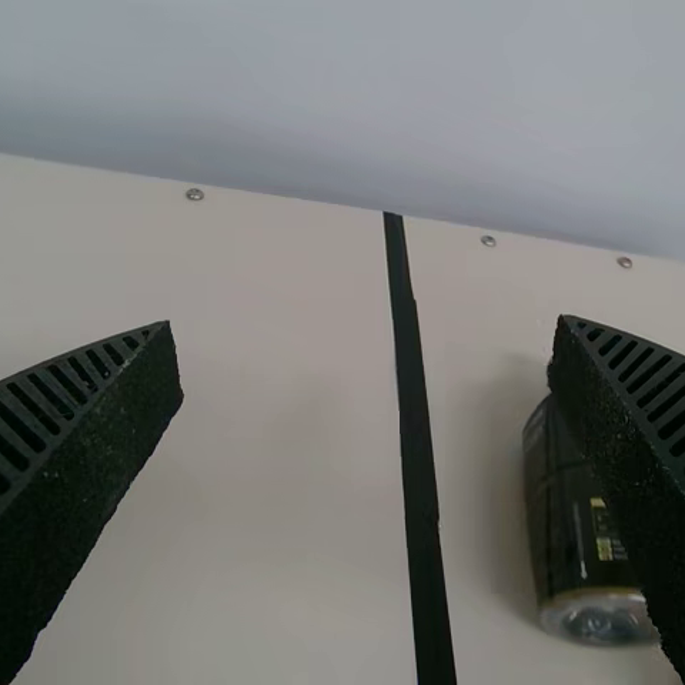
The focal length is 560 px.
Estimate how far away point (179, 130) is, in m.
0.49
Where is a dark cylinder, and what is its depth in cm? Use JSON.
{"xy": [571, 528], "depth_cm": 25.8}
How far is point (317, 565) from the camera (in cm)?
28.1
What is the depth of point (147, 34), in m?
0.43
